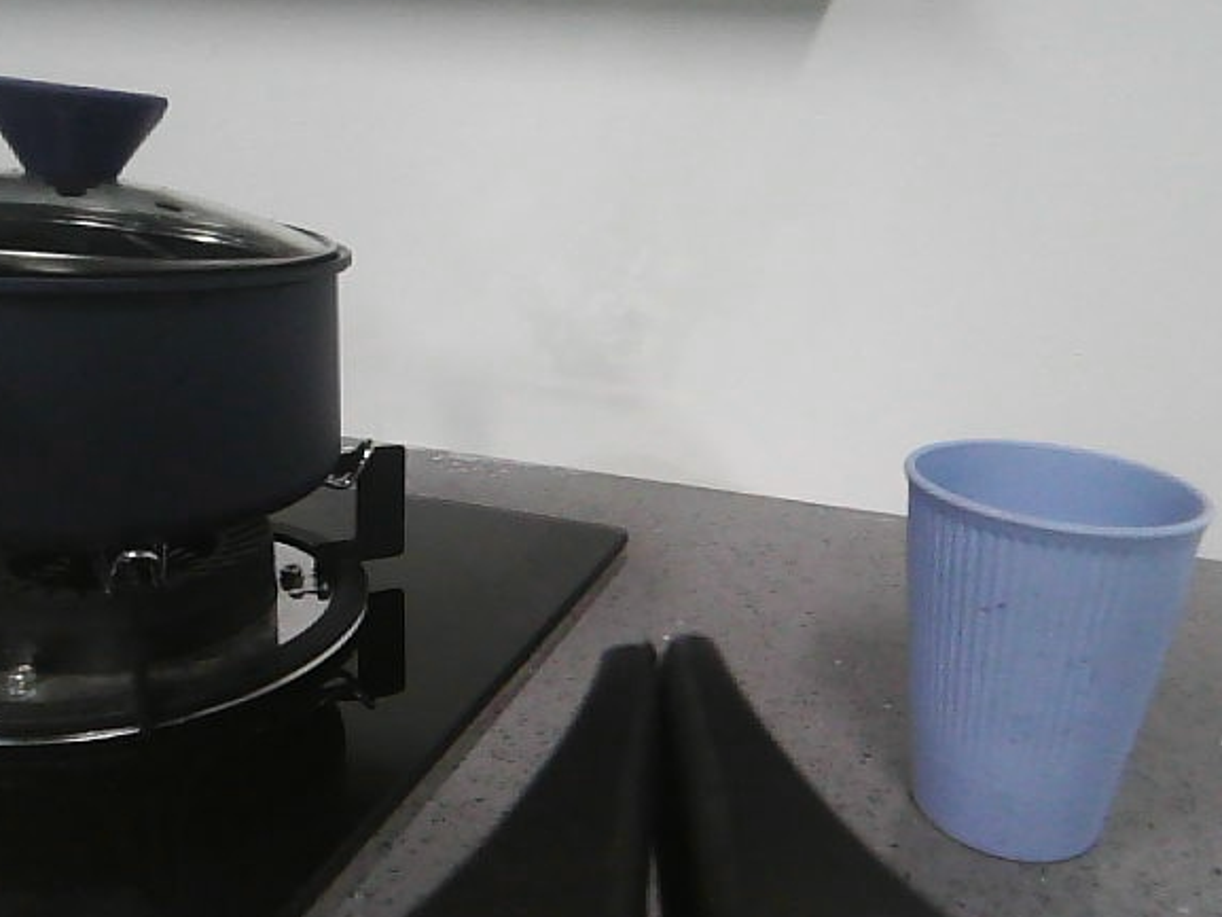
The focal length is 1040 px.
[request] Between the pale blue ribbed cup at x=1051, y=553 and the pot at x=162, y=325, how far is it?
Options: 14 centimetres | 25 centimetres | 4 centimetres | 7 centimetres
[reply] 25 centimetres
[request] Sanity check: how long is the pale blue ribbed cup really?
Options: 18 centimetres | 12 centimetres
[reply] 12 centimetres
